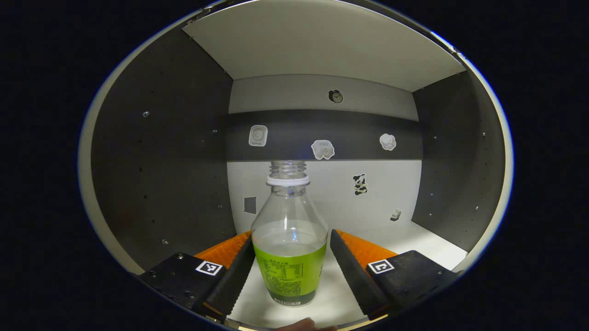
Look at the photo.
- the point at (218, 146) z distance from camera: 27.7 centimeters
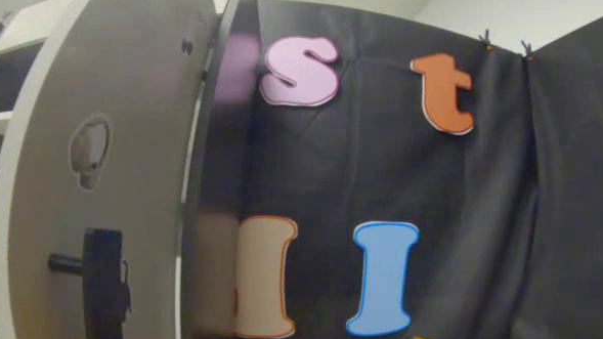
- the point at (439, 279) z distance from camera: 72.4 centimeters
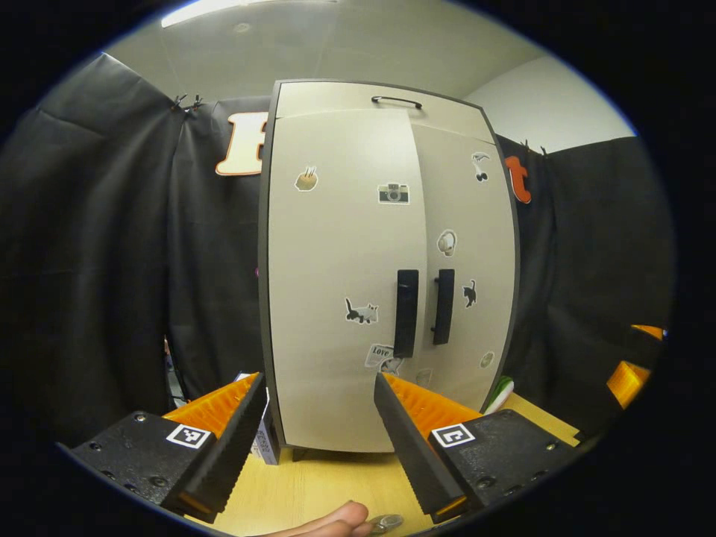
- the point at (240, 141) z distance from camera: 66.8 centimeters
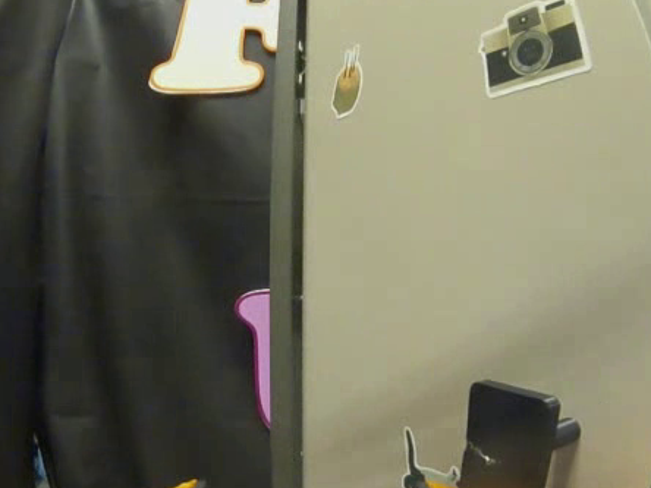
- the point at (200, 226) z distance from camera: 71.0 centimeters
